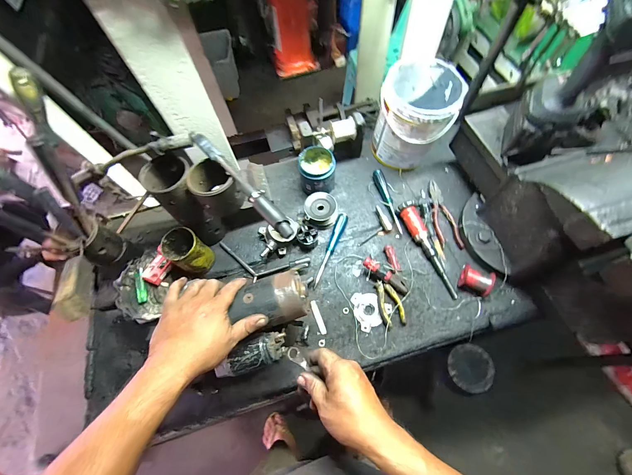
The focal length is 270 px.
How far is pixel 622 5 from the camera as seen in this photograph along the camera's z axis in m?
0.331

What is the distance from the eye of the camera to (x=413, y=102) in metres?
0.763

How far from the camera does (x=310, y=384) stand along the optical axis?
1.228 ft

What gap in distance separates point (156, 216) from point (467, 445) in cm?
150.4

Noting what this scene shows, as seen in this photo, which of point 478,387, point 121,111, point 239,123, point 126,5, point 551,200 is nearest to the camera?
point 551,200

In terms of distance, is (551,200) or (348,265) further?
(348,265)

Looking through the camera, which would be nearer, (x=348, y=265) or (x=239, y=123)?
(x=348, y=265)

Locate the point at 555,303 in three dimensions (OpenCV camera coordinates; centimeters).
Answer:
(47.4, 13.1, 53.5)

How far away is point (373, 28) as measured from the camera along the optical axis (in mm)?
962

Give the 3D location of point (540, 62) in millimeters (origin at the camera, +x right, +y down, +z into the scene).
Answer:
(502, -389, 604)

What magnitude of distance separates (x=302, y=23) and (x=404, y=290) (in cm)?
74.1

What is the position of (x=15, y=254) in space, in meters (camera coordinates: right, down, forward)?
(-1.761, 0.101, 1.590)

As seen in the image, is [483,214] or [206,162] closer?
[206,162]

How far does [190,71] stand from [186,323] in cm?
60.4

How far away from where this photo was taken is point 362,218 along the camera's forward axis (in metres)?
0.703

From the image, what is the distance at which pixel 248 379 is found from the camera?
0.566m

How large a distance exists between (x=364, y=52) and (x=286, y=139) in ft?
1.464

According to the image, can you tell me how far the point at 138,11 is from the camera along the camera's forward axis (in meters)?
0.518

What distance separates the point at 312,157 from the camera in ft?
2.305

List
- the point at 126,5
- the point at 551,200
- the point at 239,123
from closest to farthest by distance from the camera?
the point at 551,200 → the point at 126,5 → the point at 239,123

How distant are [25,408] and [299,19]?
2.332 metres

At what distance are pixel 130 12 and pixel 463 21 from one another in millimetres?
897

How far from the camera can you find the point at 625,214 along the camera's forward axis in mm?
374
